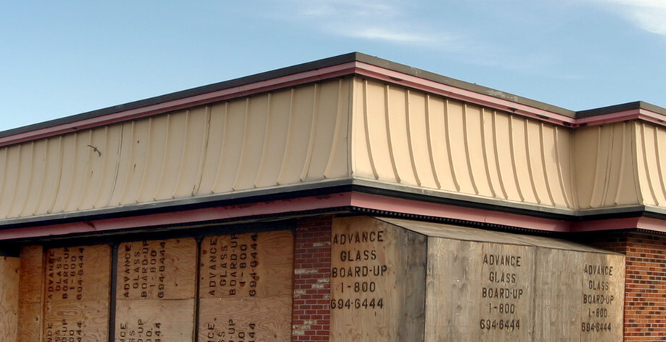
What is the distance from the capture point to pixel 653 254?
55.3ft

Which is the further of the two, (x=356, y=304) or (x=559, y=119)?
(x=559, y=119)

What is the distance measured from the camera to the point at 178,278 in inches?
640

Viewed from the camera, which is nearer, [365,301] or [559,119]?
[365,301]

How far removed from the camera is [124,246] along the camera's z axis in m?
17.3

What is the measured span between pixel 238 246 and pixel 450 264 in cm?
345

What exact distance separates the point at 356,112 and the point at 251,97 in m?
2.01

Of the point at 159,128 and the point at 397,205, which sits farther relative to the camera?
the point at 159,128

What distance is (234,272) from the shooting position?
15.3 m

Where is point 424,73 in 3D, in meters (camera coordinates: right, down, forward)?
(1.20, -1.29, 14.29)

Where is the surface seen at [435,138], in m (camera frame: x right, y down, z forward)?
(1.37, -0.43, 14.39)

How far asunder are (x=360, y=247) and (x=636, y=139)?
16.5ft

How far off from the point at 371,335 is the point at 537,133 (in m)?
4.65

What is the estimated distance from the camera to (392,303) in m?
13.2

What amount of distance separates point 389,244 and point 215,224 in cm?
329

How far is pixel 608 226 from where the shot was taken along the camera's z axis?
1618 centimetres

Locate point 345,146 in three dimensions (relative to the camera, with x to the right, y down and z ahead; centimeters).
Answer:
(15, -30, 1322)

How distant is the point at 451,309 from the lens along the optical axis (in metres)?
13.3

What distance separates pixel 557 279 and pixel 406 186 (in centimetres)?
297

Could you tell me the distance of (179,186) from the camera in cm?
1534

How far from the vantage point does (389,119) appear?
13804mm
